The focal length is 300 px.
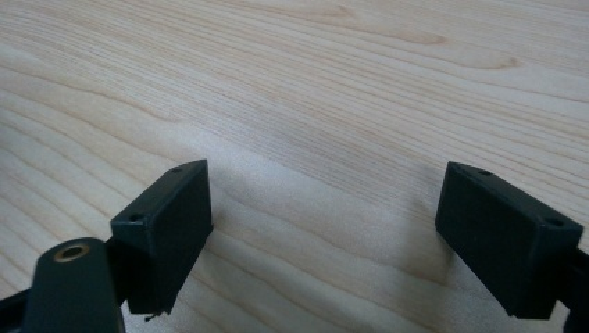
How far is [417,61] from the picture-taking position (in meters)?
0.137

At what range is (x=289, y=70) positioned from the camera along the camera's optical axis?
0.443ft

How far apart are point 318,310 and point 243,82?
9.5 cm

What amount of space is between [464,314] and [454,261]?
0.050 ft

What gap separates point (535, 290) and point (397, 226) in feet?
0.139

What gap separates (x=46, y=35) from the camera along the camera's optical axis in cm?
14.7

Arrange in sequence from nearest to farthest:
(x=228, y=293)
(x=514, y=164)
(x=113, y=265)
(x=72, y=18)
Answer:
(x=113, y=265)
(x=228, y=293)
(x=514, y=164)
(x=72, y=18)

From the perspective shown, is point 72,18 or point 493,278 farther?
point 72,18

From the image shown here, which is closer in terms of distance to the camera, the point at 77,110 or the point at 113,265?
the point at 113,265

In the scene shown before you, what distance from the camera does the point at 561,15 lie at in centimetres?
15.1

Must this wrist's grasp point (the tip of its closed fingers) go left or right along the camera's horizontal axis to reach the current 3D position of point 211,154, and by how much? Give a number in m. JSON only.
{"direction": "left", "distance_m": 0.040}

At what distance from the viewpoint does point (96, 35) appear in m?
0.147

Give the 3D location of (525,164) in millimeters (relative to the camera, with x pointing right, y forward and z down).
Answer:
(87, 112, -1)

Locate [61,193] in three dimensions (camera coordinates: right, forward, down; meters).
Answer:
(-0.083, 0.108, 0.010)

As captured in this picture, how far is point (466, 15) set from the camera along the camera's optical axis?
0.500ft

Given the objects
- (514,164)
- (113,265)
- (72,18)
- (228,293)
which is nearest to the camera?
(113,265)

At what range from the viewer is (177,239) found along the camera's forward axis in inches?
2.77

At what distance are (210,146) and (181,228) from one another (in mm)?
50

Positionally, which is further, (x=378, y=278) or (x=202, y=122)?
(x=202, y=122)

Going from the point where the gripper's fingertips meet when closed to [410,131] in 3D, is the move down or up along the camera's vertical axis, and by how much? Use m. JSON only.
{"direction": "up", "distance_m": 0.020}

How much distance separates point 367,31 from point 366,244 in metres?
0.105

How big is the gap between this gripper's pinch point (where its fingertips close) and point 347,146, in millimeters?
19

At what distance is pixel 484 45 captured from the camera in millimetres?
142

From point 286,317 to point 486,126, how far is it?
0.105 meters

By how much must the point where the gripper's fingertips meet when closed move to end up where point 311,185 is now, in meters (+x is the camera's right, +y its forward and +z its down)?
(-0.002, -0.004, 0.000)

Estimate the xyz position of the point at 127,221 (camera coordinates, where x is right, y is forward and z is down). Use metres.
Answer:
(-0.033, 0.060, 0.011)

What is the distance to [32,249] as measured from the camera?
9.8 cm
